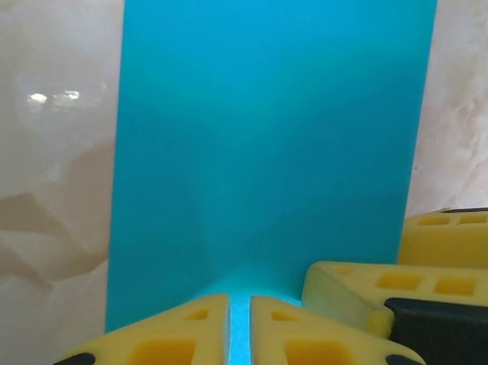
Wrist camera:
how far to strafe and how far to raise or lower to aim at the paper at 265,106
right by 0.6 cm, up by 4.1 cm
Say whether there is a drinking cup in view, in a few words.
No, no cup is visible.
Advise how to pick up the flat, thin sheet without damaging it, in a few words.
Lift gently by an edge, without creasing
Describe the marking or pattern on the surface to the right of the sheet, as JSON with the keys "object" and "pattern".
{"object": "pale surface", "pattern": "mottled, marble-like"}
